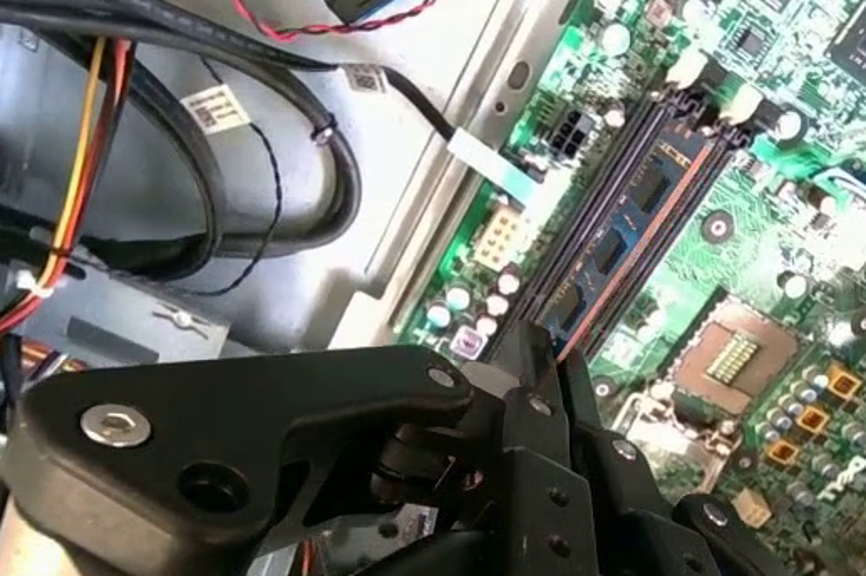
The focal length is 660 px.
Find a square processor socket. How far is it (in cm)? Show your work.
Location: (737, 354)
Edge pixels: (707, 399), (764, 316)
Size in the image = sqrt((764 - 707)**2 + (399 - 316)**2) = 101 px
Physical size ~ 3.9 cm
Distance = focal length * physical size / size in the image = 660 * 3.9 / 101 = 25.5 cm
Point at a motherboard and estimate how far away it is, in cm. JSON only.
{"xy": [781, 228], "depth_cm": 23.6}
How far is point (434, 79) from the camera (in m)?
0.221
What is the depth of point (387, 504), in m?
0.107
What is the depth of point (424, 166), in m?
0.234
